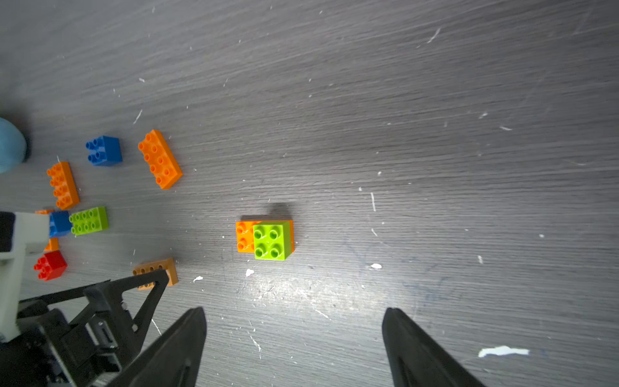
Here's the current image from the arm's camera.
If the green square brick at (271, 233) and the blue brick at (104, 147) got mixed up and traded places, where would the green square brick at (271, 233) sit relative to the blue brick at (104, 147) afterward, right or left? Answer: left
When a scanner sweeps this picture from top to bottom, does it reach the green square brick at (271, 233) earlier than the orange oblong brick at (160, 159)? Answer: no
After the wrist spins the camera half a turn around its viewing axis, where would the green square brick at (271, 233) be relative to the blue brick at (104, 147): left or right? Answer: left
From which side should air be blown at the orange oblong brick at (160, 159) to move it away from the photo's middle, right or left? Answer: right
